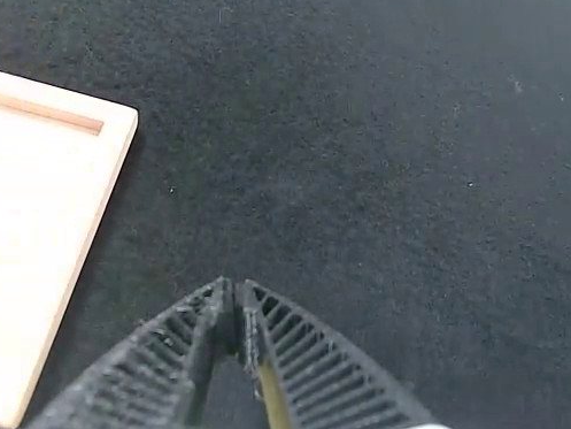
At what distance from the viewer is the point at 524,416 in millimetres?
186

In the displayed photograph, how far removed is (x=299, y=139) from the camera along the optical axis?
0.23 m

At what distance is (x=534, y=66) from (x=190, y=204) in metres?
0.21

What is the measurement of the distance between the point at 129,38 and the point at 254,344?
17.3 centimetres

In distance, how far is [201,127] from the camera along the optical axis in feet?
0.71

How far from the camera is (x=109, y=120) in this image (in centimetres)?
20.7

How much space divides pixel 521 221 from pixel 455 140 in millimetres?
47

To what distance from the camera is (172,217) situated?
0.637 feet

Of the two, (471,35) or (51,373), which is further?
(471,35)

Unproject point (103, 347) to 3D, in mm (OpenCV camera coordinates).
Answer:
(-58, 42, 167)

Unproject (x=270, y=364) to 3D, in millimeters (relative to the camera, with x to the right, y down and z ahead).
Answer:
(-3, 29, 103)

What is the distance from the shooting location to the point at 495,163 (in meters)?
0.24

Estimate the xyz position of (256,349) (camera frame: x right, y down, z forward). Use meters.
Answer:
(-0.006, 0.029, 0.114)

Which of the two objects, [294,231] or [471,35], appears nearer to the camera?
[294,231]

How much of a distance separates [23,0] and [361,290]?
0.19 meters

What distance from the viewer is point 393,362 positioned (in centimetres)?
18.6

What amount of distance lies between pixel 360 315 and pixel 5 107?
157 mm

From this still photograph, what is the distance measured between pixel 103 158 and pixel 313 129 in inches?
3.50

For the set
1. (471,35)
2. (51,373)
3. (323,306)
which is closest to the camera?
(51,373)

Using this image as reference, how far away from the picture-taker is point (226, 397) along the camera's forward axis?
0.17 m

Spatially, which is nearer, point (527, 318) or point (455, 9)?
point (527, 318)

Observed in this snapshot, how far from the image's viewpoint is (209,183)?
205mm

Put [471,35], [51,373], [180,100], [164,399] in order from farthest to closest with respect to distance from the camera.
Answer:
[471,35] > [180,100] > [51,373] > [164,399]
